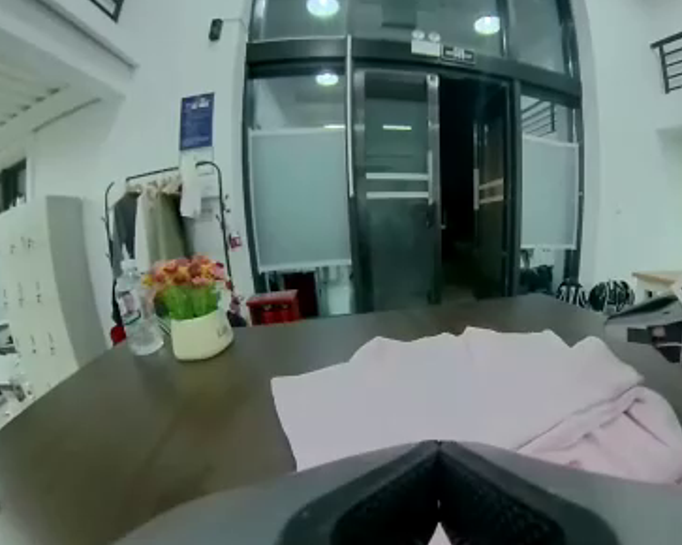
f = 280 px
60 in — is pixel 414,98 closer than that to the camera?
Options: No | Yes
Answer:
No
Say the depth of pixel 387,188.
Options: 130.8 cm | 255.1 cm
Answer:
255.1 cm
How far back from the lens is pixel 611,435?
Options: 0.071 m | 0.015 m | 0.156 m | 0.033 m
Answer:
0.156 m
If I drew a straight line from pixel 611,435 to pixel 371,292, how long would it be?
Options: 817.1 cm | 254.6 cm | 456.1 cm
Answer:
254.6 cm
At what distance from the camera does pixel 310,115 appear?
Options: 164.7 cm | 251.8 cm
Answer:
251.8 cm
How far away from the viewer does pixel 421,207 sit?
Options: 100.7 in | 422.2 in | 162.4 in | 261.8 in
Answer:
100.7 in
